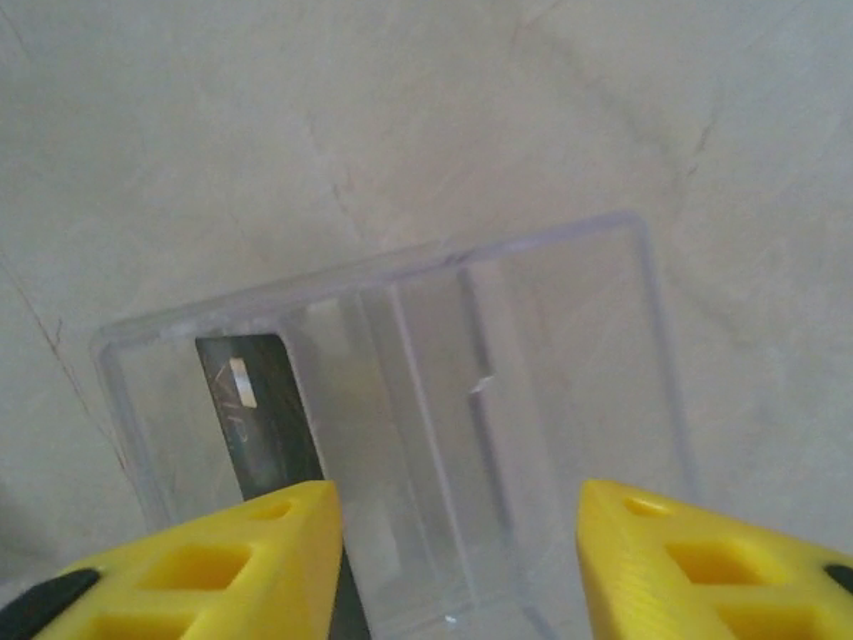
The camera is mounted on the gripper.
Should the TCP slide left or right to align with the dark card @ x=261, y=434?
left

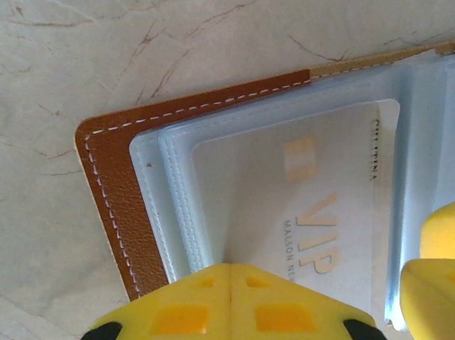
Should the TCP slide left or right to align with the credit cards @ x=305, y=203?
right

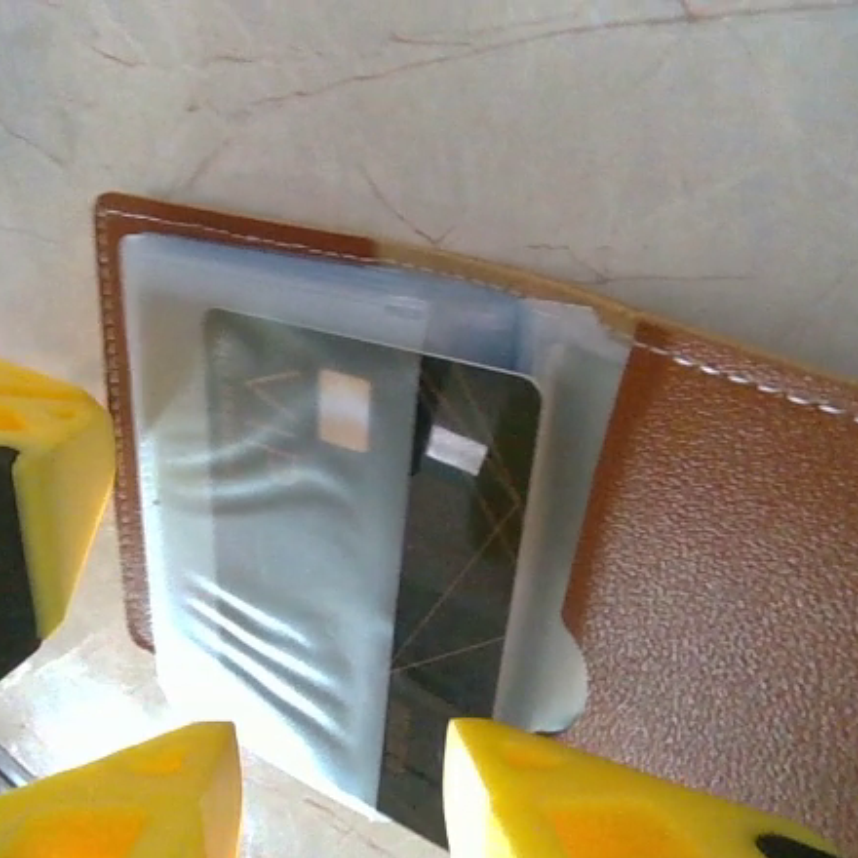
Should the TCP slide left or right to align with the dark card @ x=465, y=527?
right

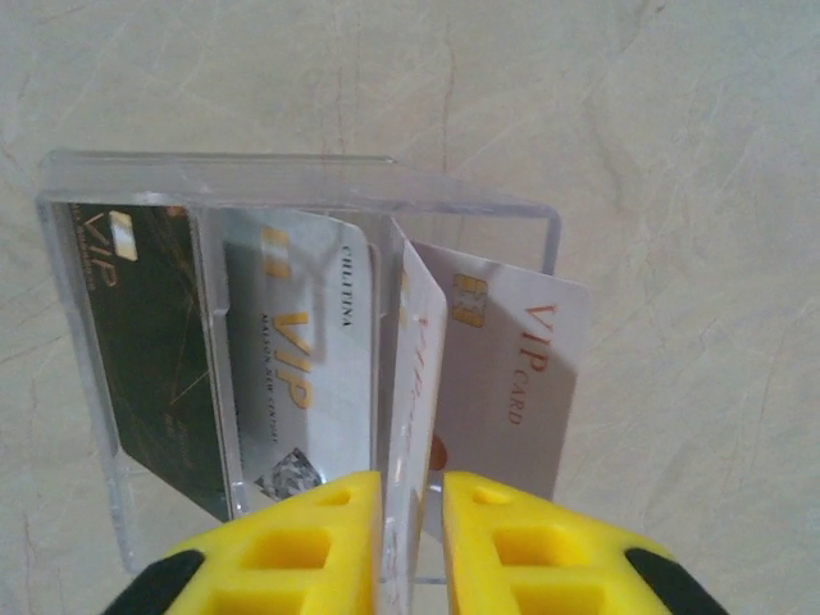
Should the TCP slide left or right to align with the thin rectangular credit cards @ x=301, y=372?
left

